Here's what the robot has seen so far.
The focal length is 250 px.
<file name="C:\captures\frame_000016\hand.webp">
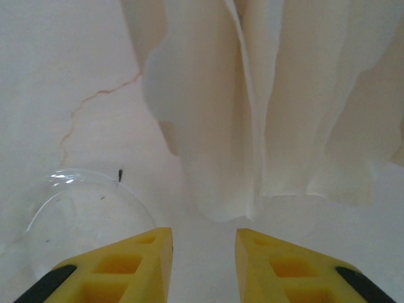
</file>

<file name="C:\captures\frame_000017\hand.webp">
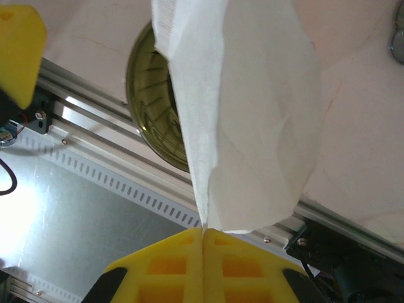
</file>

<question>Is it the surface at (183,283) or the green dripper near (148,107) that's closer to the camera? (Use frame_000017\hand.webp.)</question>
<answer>surface at (183,283)</answer>
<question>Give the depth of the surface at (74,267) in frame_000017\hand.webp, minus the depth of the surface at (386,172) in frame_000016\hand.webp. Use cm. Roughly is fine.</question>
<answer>38</answer>
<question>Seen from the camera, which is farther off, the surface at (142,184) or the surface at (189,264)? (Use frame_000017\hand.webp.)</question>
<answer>surface at (142,184)</answer>
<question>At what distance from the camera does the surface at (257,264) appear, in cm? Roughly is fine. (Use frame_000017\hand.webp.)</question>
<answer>7</answer>
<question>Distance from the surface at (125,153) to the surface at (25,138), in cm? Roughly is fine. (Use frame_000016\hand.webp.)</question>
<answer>7</answer>
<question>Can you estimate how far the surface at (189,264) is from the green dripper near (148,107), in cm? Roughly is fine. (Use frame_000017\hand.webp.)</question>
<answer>12</answer>
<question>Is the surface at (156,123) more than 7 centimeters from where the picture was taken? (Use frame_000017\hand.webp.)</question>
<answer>Yes.</answer>
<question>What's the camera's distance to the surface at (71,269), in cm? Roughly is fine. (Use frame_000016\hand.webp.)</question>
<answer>6</answer>
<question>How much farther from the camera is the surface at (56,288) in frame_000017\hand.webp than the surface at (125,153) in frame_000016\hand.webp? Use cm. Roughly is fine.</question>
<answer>41</answer>
